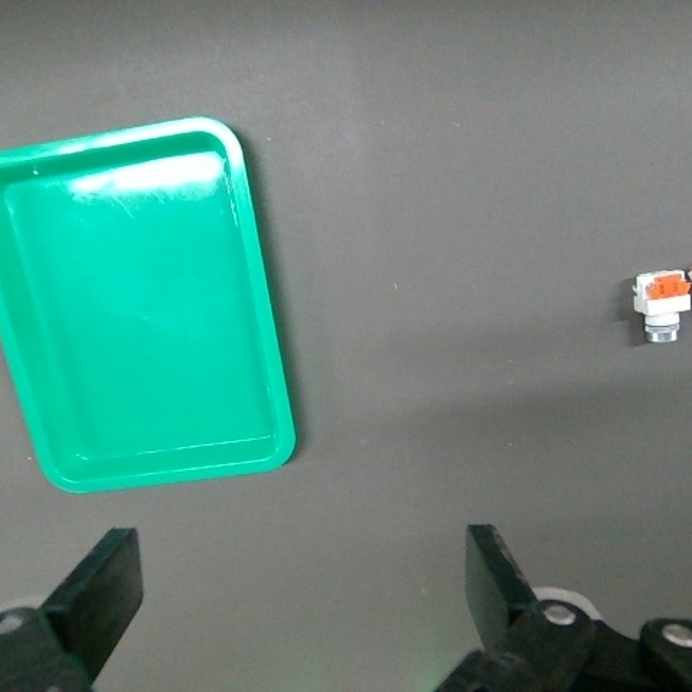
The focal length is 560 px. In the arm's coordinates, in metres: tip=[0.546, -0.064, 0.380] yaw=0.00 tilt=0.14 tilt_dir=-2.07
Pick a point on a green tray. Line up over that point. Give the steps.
Green tray: at (121, 317)
Going straight down, the gripper lands at: (356, 332)
Error right in the image ≈ -0.231 m
Error up in the image ≈ 0.017 m
Image right, in the arm's axes = (cos(yaw), sin(yaw)) = (cos(0.00), sin(0.00)) = (1.000, 0.000)
Image up, in the arm's axes = (-sin(yaw), cos(yaw)) = (0.000, 1.000)
Move = error right * image right + error up * image up = -0.231 * (1.000, 0.000) + 0.017 * (0.000, 1.000) = (-0.231, 0.017) m
Goal = tip + move = (0.546, -0.064) + (-0.231, 0.017) = (0.315, -0.047) m
Distance to move = sqrt((-0.231)^2 + 0.017^2) = 0.232 m
Already lined up (within 0.02 m)? 0.232 >= 0.02, so no
